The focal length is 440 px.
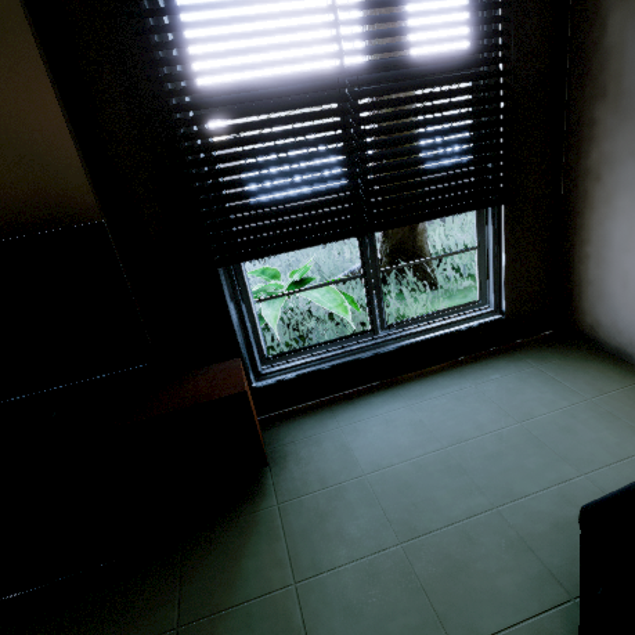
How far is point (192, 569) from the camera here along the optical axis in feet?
6.75

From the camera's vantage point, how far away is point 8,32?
2158 millimetres

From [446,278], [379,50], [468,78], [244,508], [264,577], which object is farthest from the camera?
[446,278]

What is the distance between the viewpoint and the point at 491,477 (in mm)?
2203

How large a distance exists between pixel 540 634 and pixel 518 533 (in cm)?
44

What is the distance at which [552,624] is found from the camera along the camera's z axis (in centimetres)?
150

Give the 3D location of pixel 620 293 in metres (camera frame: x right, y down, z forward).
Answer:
(2.05, -0.15, 2.88)

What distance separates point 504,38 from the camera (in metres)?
2.74

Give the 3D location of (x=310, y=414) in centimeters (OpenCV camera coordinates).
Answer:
(-4, 69, 309)

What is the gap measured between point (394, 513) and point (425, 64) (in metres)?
2.57

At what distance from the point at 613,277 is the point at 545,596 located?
2196 millimetres

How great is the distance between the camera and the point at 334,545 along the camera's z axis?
6.61 ft

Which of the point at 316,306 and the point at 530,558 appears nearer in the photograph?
the point at 530,558

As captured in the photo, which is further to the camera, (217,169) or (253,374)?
(253,374)

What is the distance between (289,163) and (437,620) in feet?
7.74

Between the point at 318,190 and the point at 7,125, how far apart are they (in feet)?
5.13

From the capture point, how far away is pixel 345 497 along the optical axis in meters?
2.29

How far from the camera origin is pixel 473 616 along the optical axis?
5.20 ft

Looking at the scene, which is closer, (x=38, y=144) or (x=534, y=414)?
(x=38, y=144)

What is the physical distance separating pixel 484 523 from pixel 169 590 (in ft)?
4.82

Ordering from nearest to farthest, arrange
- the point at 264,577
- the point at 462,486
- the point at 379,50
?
the point at 264,577
the point at 462,486
the point at 379,50

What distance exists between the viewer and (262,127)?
2531 mm

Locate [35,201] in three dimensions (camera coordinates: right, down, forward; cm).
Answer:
(-142, -58, 237)
